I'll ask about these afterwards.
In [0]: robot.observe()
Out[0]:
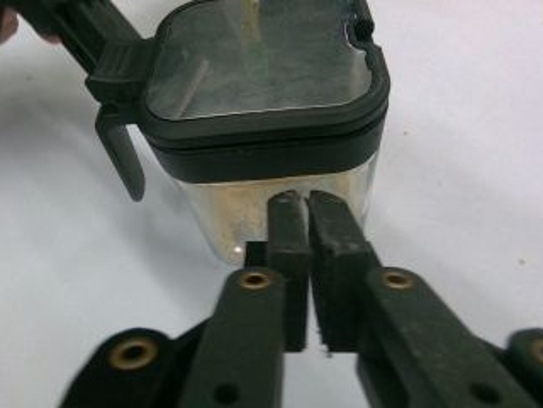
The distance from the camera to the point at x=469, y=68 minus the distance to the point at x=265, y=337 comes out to 17.1cm.
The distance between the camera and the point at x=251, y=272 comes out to 7.0cm.
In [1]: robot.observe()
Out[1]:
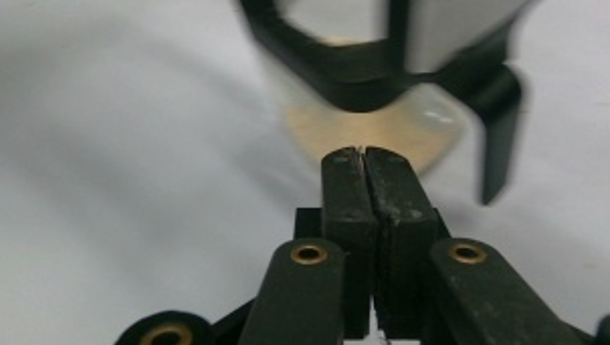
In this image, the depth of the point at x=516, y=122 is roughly 13.2cm.
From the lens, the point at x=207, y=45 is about 26.3cm away.
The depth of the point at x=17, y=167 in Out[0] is 22.6cm.
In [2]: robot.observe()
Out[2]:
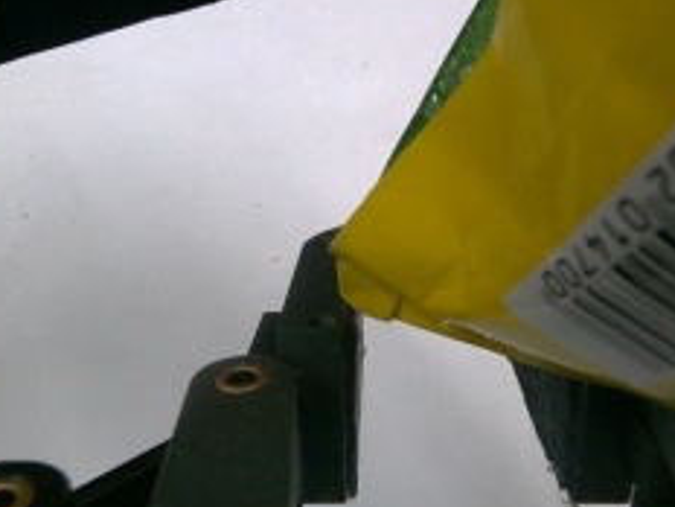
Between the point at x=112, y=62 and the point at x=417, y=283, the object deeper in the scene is the point at x=112, y=62.
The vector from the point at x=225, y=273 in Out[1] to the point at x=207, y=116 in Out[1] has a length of 8.8cm.
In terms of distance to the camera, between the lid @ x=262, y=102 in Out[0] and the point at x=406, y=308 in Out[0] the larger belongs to the lid @ x=262, y=102 in Out[0].
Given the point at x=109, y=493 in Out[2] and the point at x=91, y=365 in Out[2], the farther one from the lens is the point at x=91, y=365 in Out[2].
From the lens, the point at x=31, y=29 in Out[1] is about 30.3cm away.
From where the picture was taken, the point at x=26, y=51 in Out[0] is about 29.7cm away.
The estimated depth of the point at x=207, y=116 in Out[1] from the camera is 23.6cm.
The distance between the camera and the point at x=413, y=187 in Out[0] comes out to 18.3cm.
